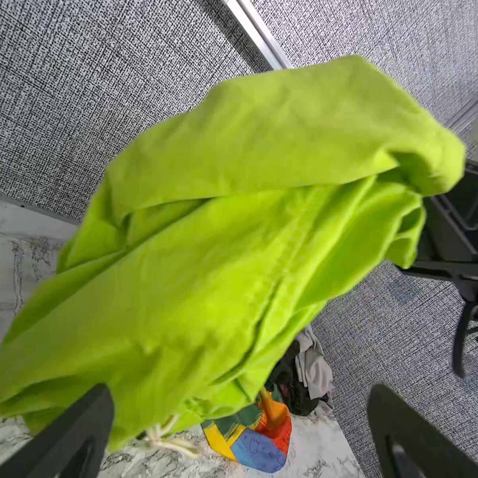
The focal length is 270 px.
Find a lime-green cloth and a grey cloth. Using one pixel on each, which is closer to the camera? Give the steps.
Lime-green cloth: pixel (256, 202), depth ≈ 12.4 cm
Grey cloth: pixel (315, 373), depth ≈ 62.4 cm
Depths: 12.4 < 62.4
Closer: lime-green cloth
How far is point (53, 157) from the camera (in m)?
0.494
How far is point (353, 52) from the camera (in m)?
0.568
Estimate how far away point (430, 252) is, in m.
0.193
